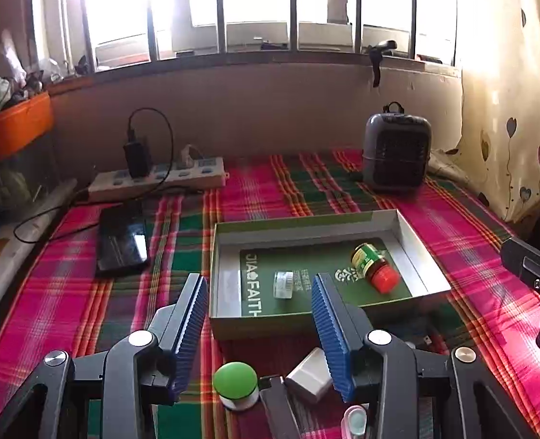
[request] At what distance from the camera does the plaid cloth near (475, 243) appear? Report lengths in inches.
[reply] Maybe 14.4 in.
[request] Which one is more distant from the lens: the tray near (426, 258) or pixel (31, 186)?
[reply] It's pixel (31, 186).
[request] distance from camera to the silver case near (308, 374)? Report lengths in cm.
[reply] Somewhere near 21.6 cm.
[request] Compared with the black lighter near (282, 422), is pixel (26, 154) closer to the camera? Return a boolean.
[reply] false
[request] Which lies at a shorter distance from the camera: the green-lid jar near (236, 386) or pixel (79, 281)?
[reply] Looks like the green-lid jar near (236, 386).
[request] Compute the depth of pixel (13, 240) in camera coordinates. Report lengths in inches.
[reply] 14.9 in.
